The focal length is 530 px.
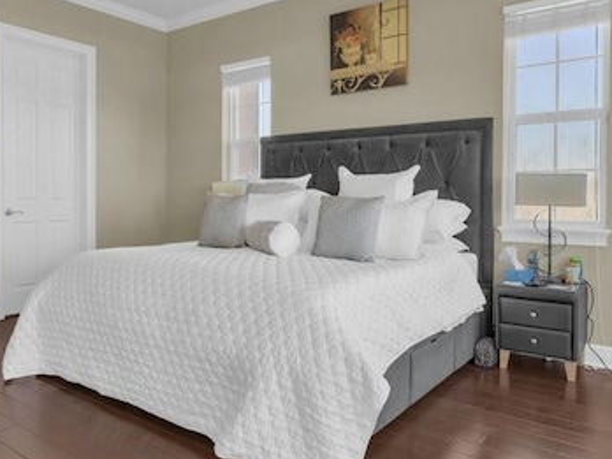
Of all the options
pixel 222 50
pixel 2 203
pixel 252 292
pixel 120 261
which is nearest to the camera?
pixel 252 292

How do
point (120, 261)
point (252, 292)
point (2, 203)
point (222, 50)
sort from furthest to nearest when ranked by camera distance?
point (222, 50)
point (2, 203)
point (120, 261)
point (252, 292)

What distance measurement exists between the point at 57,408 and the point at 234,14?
12.6ft

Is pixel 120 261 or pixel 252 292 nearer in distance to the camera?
pixel 252 292

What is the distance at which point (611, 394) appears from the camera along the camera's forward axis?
3.18m

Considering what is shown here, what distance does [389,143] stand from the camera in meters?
4.14

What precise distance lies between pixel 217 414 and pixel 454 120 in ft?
8.81

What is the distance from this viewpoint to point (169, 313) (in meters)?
2.35

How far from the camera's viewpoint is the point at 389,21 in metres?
4.15

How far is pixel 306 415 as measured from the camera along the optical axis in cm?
199

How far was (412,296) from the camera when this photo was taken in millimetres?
2686

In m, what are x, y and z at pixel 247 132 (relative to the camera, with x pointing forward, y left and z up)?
(5.03, 0.58, 0.92)

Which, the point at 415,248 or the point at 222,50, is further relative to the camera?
the point at 222,50

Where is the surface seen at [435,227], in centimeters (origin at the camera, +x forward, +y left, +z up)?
(362, -79, 2)

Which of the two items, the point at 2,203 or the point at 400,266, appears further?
the point at 2,203

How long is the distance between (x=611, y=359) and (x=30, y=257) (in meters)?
4.22

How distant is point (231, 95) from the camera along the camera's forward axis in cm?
508

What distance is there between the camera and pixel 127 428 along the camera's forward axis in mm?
2336

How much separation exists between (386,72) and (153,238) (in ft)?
9.23

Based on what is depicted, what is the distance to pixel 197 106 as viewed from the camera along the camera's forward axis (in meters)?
5.23

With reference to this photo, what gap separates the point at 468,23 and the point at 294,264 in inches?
91.8

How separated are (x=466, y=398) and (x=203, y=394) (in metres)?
1.47

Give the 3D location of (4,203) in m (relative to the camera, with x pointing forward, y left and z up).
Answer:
(3.99, 2.46, 0.21)
